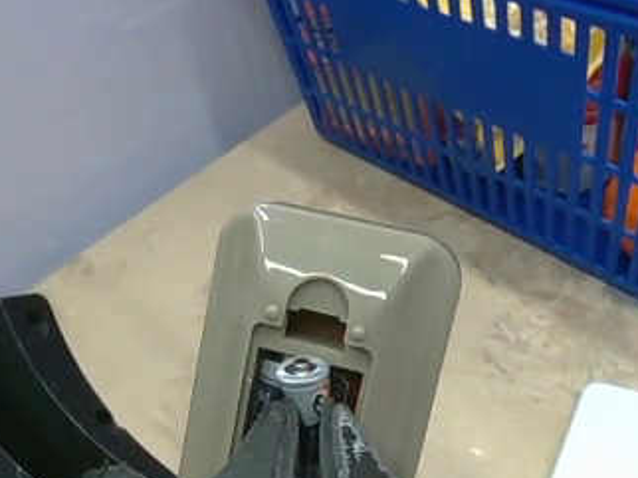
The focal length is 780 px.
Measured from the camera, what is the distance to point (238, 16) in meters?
0.682

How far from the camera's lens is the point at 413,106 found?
0.527 meters

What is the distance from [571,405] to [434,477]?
88mm

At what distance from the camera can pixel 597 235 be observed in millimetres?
462

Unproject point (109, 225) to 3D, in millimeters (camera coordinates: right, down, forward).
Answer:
(-178, -11, 669)

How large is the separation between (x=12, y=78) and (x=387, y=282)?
19.63 inches

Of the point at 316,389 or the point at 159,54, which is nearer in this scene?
the point at 316,389

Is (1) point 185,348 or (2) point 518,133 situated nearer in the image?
(2) point 518,133

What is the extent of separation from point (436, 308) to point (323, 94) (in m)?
0.478

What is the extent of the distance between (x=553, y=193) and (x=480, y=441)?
0.505 feet

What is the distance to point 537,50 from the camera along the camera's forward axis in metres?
0.408

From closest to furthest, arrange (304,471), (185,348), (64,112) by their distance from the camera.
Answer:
(304,471) → (185,348) → (64,112)

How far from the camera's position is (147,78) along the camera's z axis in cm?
64.4

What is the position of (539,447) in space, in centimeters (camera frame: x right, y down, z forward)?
(12.0, 11.3, 41.4)

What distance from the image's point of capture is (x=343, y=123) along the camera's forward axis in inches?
24.31

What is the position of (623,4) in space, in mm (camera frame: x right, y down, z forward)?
(129, -99, 343)

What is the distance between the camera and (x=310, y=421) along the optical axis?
138 millimetres

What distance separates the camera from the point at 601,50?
0.397 meters

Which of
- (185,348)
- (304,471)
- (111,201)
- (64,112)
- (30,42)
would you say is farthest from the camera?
(111,201)

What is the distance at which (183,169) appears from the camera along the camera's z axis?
702mm

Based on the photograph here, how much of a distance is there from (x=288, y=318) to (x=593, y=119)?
1.043 ft

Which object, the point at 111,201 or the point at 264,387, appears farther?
the point at 111,201

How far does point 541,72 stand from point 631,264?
0.126 m
